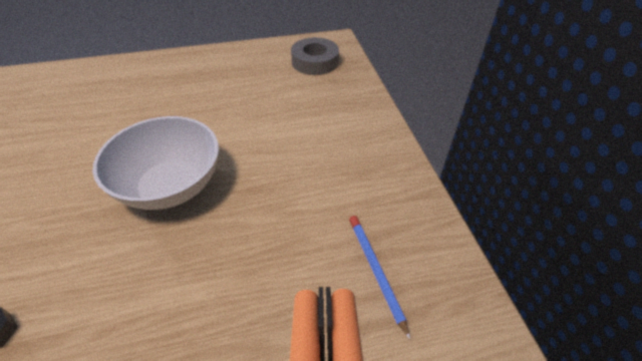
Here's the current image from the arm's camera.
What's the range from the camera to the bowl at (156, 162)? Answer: It's roughly 0.391 metres from the lens.
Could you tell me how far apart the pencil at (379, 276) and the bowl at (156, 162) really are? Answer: Roughly 0.244 metres in a straight line.
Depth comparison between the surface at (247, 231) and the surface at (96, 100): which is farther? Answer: It's the surface at (96, 100).
